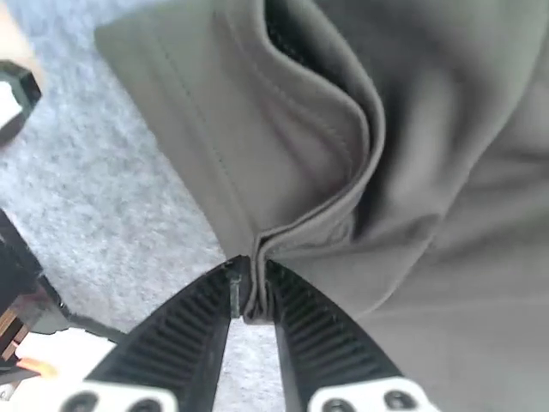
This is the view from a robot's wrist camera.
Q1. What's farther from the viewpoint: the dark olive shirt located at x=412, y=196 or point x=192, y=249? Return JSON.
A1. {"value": "point x=192, y=249"}

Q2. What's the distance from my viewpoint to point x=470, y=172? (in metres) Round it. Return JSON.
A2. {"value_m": 0.12}

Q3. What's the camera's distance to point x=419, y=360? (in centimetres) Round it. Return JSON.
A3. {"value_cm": 19}

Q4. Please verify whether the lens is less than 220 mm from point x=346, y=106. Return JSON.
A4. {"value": true}

